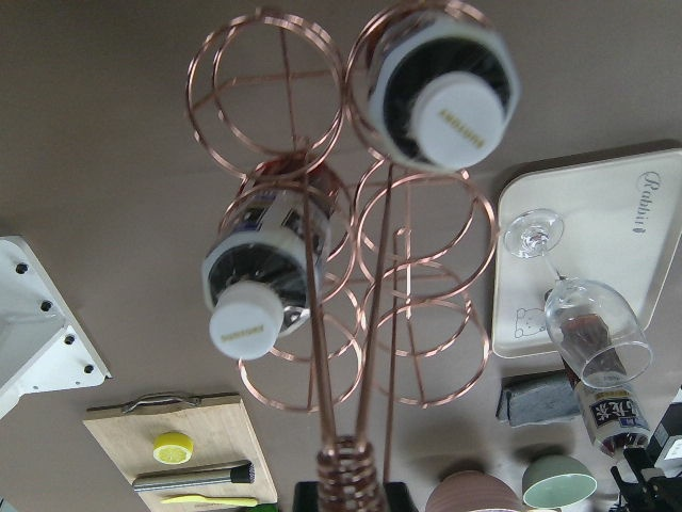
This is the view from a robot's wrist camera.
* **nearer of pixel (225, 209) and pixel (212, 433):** Pixel (225, 209).
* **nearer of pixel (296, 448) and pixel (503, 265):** Pixel (503, 265).
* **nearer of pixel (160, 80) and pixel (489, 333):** Pixel (160, 80).
